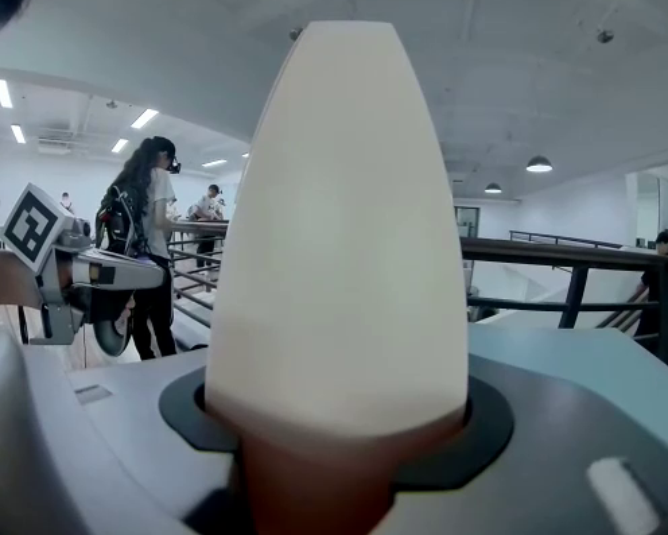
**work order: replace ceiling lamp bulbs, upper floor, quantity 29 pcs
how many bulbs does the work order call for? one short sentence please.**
the work order calls for 29 pcs.

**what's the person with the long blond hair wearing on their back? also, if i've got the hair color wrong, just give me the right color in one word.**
black

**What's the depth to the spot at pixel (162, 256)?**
877 mm

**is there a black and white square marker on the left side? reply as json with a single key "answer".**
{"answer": "yes"}

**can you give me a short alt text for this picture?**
gripper view of a bright indoor space with railings

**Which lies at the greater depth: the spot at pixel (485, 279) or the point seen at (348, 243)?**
the spot at pixel (485, 279)

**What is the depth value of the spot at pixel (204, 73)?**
1376 mm

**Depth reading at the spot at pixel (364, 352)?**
58 mm

